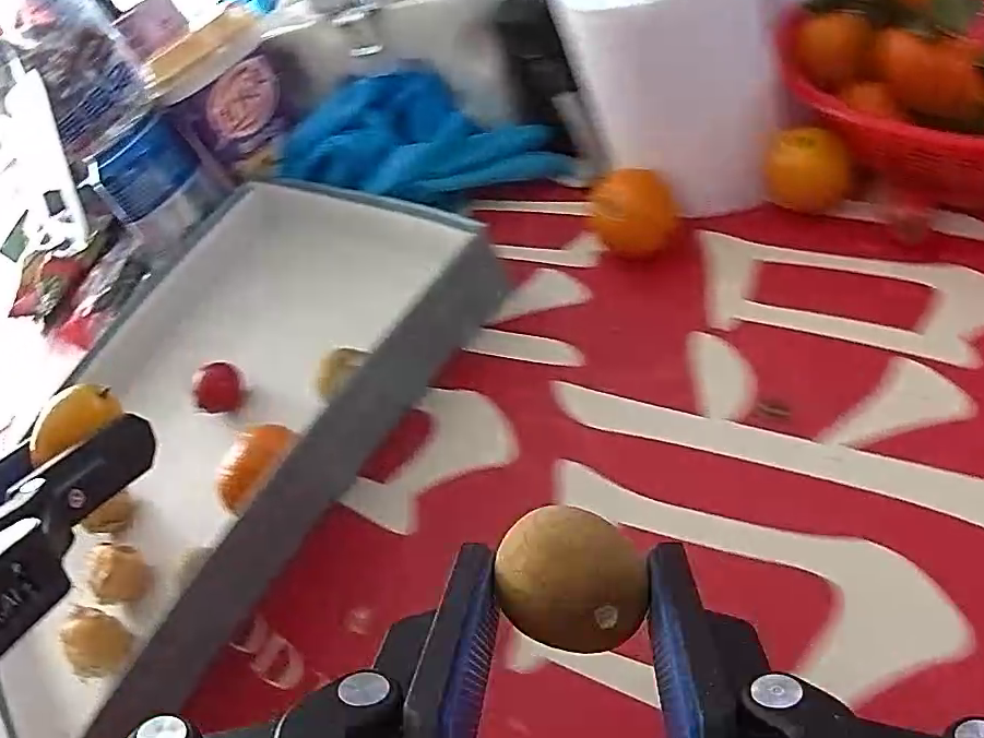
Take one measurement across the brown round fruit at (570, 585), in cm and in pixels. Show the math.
Physical size: about 2.5 cm
Opposite edges: (563, 651), (580, 508)
Size in the image = sqrt((580 - 563)^2 + (651 - 508)^2) = 144 px
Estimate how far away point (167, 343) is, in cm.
34.1
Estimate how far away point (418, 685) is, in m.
0.078
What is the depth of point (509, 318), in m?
0.270
